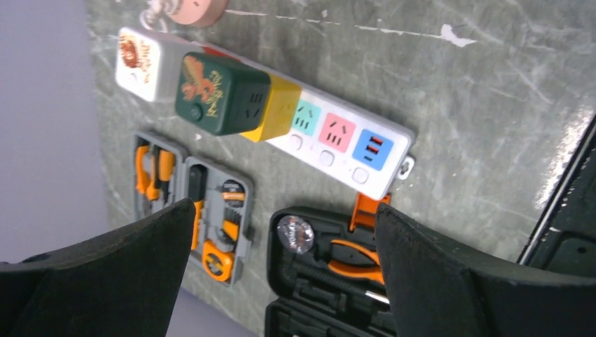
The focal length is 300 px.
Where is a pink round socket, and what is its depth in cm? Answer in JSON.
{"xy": [199, 13], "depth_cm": 37.0}
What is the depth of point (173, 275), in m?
0.12
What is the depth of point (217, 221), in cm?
47.5
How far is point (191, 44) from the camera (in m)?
0.30
